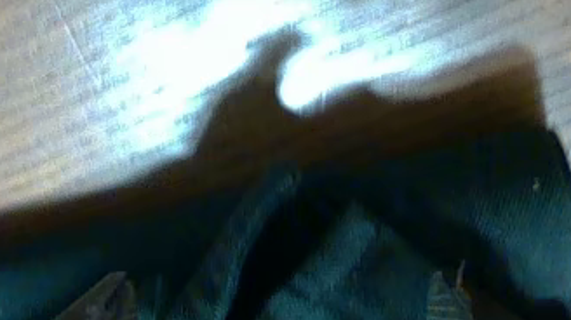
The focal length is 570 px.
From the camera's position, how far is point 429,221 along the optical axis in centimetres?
11.7

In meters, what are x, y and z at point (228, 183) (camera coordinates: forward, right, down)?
(0.144, -0.014, 0.006)

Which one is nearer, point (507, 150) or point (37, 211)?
point (507, 150)

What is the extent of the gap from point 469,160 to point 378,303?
0.114ft

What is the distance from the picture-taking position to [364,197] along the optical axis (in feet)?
0.399

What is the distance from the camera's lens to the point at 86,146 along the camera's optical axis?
0.448 ft

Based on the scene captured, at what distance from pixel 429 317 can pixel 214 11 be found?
0.070 metres

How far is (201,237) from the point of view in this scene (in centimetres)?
14.0

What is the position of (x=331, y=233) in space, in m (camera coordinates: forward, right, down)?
(0.115, 0.009, 0.015)

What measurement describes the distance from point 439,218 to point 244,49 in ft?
0.175

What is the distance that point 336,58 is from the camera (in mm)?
120

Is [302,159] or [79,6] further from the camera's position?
[302,159]

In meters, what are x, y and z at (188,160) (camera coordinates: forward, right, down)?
(0.139, -0.024, 0.000)

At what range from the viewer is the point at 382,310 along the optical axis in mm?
119

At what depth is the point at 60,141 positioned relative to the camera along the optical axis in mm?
136

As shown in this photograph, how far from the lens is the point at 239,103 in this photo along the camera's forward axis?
0.128m

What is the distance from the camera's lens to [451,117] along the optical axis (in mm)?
130

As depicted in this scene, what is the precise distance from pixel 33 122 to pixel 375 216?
8.2 cm

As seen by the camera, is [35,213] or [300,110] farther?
[35,213]

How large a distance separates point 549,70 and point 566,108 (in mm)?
12

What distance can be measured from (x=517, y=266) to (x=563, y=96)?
0.130 feet
